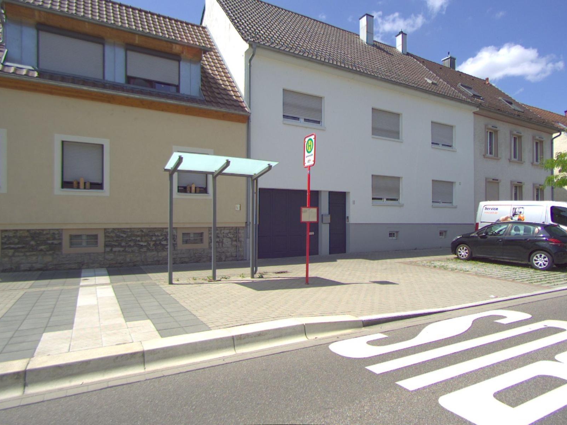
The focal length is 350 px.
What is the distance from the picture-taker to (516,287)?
319 inches

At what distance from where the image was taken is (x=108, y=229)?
10270 mm

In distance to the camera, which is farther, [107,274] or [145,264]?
[145,264]

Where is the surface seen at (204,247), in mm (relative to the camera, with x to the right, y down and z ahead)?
(-2640, 1113, 11691)

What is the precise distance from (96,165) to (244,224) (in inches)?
193

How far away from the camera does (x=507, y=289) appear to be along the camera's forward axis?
311 inches

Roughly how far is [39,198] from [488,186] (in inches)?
833

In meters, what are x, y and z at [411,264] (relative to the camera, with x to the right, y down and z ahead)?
(4.33, 1.71, 11.76)

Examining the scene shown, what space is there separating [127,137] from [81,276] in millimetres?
4005

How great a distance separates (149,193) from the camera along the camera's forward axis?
10800mm

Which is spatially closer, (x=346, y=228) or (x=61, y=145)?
(x=61, y=145)

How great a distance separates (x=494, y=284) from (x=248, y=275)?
627 cm

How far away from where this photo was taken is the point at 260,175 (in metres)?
8.20

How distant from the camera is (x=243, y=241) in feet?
40.7

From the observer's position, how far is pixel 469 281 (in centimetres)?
879

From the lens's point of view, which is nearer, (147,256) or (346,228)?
(147,256)

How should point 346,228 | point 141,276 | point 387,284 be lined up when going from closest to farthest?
1. point 387,284
2. point 141,276
3. point 346,228

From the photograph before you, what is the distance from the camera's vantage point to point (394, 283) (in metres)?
8.58

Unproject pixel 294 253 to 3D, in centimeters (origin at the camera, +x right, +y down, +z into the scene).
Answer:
(43, 157, 1372)

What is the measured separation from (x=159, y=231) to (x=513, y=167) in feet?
68.7

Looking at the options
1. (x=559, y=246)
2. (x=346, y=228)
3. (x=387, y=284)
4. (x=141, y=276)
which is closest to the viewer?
(x=387, y=284)

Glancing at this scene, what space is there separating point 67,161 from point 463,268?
12.1 meters

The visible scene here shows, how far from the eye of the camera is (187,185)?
38.0 feet
